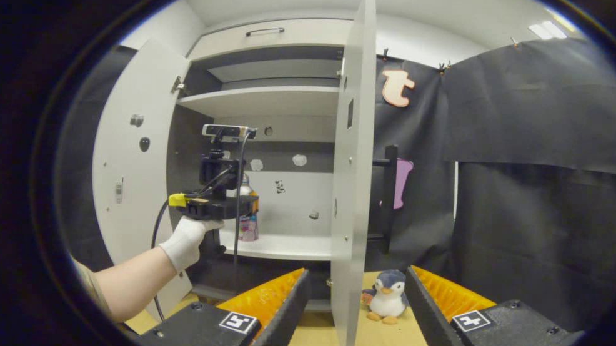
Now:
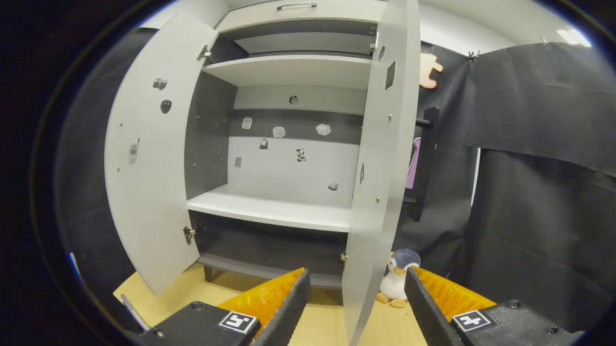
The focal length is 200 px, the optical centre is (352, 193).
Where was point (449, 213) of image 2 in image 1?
[433, 228]
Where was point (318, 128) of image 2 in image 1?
[295, 159]
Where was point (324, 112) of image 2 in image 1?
[299, 142]
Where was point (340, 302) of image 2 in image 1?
[332, 323]
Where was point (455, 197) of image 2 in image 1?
[437, 211]
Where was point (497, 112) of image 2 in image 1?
[471, 123]
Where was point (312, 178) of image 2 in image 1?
[292, 209]
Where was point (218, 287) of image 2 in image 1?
hidden
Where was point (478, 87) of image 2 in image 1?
[451, 99]
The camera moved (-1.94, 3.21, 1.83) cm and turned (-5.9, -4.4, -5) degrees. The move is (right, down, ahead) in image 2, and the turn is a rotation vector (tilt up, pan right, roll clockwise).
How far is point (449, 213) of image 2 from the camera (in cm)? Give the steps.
Same point in image 1: (433, 228)
Lens distortion: too large to triangulate
Depth by eye: about 106.3 cm
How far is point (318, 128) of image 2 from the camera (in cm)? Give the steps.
Same point in image 1: (295, 159)
Lens distortion: too large to triangulate
Depth by eye: about 67.0 cm
